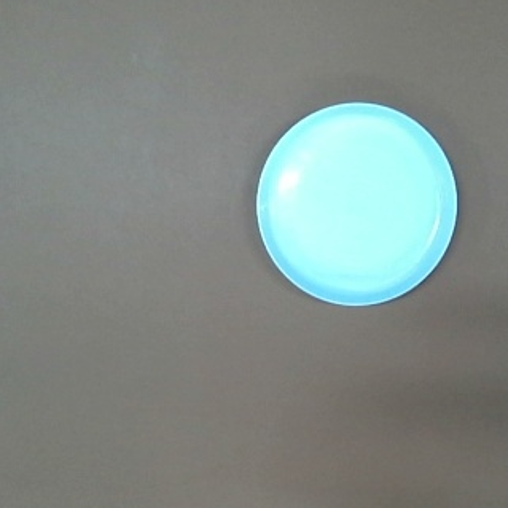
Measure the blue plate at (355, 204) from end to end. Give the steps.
Real size: about 18.5 cm
Edge pixels: (356, 104), (356, 304)
Size in pixels = 304 - 104 = 200 px
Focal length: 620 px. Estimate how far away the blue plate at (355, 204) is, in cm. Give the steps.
Depth = focal length * real size / size in pixels = 620 * 18.5 / 200 = 57.4 cm
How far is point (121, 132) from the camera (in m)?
0.58
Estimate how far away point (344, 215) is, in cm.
58.9
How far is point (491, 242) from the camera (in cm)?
59.7
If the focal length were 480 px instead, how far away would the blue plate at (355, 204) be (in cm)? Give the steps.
Depth = focal length * real size / size in pixels = 480 * 18.5 / 200 = 44.4 cm
